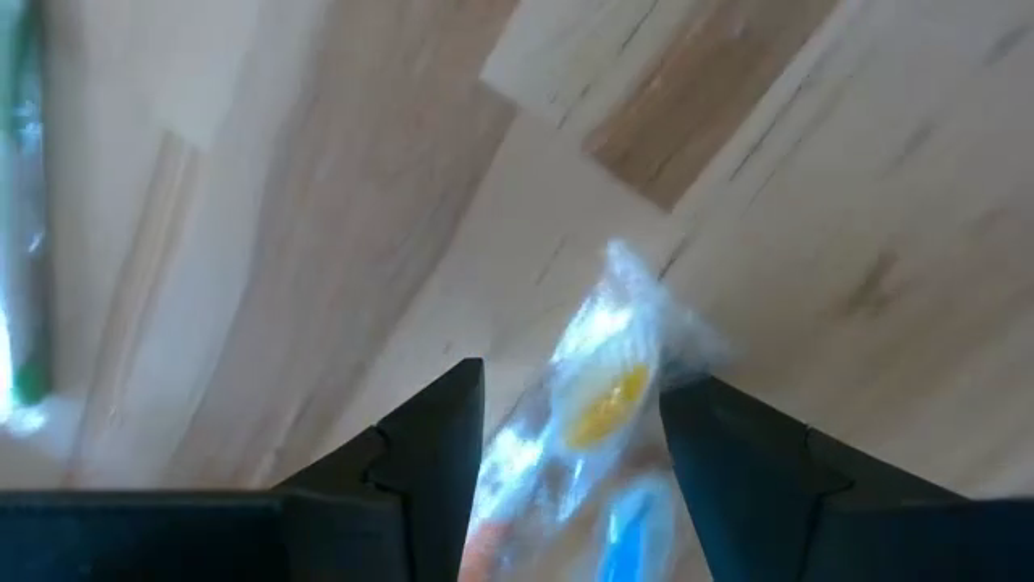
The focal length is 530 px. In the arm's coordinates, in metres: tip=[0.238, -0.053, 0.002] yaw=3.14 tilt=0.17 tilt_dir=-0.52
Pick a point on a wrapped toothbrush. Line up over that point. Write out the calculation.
Wrapped toothbrush: at (614, 346)
Where the gripper would land: (571, 368)
Offset right in the picture: about 0.009 m
Offset up in the picture: about 0.006 m
Picture right, in the arm's axes = (cos(yaw), sin(yaw)) = (cos(3.14), sin(3.14)) = (-1.000, 0.002)
Picture up, in the arm's axes = (-sin(yaw), cos(yaw)) = (-0.002, -1.000)
Move = offset right * picture right + offset up * picture up = 0.009 * (-1.000, 0.002) + 0.006 * (-0.002, -1.000) = (-0.009, -0.006) m
New position = tip + move = (0.238, -0.053) + (-0.009, -0.006) = (0.229, -0.059) m
Distance to move = sqrt((-0.009)^2 + (-0.006)^2) = 0.011 m
Lined up to begin with (within 0.02 m)? 0.011 < 0.02, so yes
